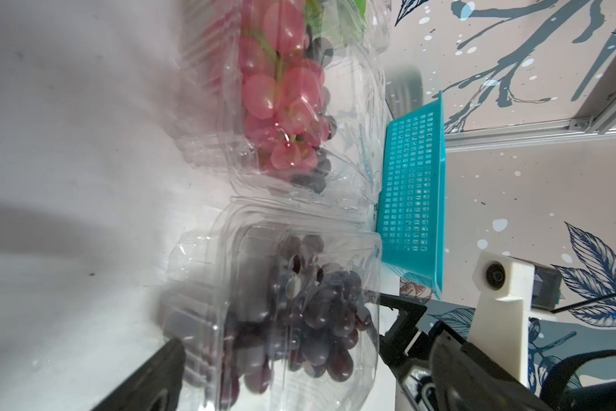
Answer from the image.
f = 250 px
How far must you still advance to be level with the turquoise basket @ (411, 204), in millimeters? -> Around 336 mm forward.
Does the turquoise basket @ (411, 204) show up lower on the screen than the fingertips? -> No.
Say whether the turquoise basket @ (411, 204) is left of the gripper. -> no
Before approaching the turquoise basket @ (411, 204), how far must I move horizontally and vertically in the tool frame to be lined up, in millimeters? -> You'd move 186 mm right and 113 mm down.
